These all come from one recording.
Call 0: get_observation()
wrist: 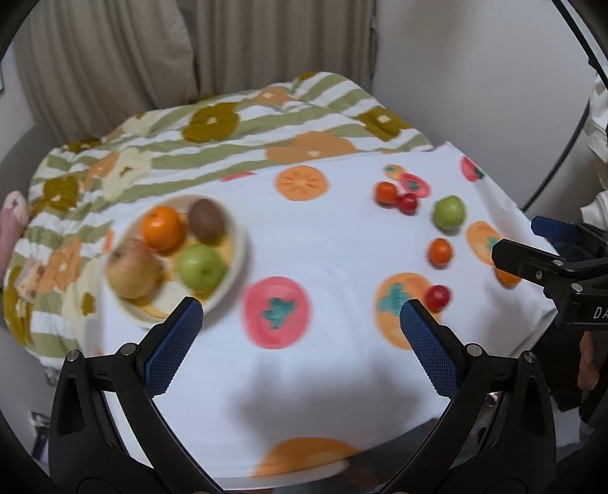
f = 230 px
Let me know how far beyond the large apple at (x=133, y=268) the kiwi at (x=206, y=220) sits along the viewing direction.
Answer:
7.0 cm.
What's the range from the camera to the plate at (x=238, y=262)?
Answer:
24.3 cm.
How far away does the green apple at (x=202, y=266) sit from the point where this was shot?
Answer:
22.0 cm.
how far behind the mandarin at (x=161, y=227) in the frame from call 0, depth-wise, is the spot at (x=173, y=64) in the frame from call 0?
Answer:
50.5 cm.
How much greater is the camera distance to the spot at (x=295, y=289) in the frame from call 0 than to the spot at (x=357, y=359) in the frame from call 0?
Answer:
5.1 cm.
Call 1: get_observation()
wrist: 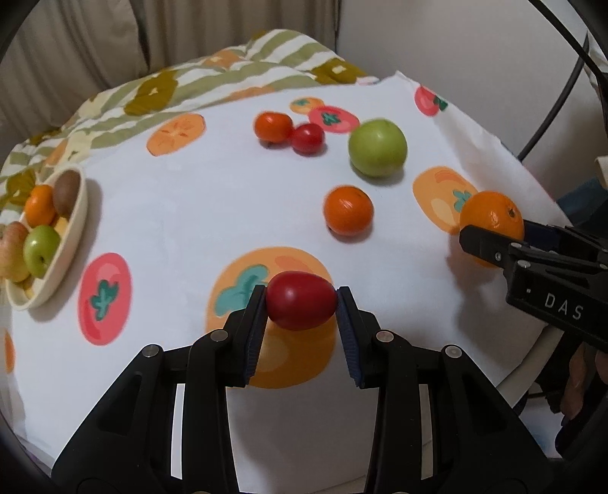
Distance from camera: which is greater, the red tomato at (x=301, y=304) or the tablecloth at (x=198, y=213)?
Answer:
The tablecloth.
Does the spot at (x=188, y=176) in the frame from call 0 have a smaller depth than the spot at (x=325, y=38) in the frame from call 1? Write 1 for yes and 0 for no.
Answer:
1
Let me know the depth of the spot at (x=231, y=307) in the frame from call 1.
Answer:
14.6 cm.
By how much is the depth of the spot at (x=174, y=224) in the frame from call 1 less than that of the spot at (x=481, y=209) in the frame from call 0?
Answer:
16.0 cm.
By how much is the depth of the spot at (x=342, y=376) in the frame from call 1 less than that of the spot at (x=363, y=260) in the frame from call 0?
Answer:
15.9 cm.
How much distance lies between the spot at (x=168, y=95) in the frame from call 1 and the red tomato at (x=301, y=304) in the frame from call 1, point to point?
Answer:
85.2 cm.
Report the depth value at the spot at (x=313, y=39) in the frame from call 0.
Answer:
98.4 cm.
